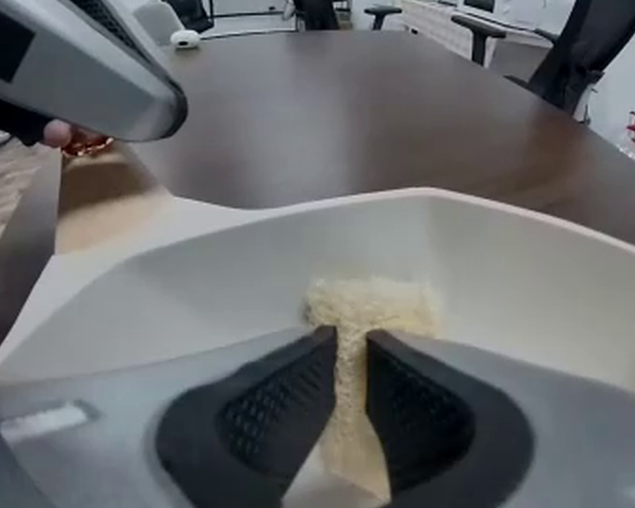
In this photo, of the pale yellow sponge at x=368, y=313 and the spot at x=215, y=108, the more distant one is the spot at x=215, y=108.
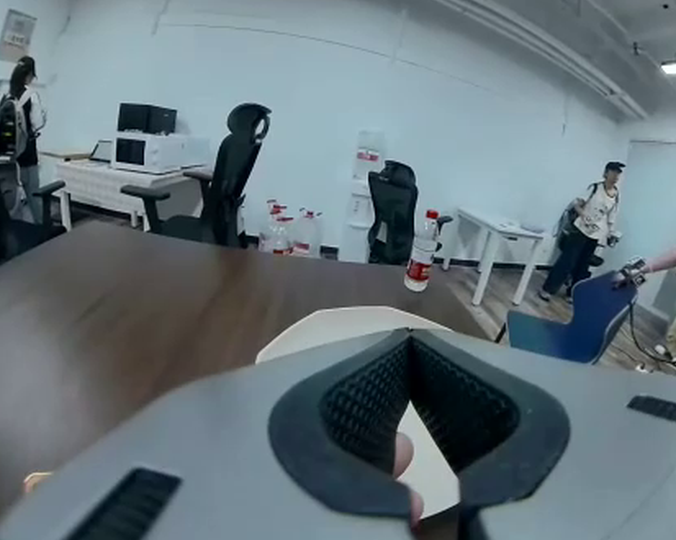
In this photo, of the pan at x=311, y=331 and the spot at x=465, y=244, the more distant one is the spot at x=465, y=244.
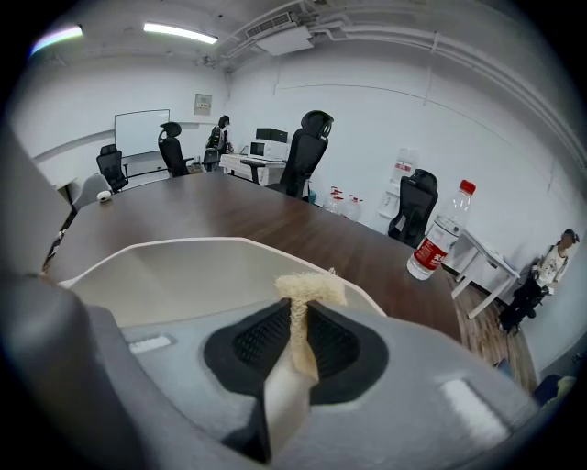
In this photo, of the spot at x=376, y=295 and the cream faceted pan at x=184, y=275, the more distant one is the spot at x=376, y=295.
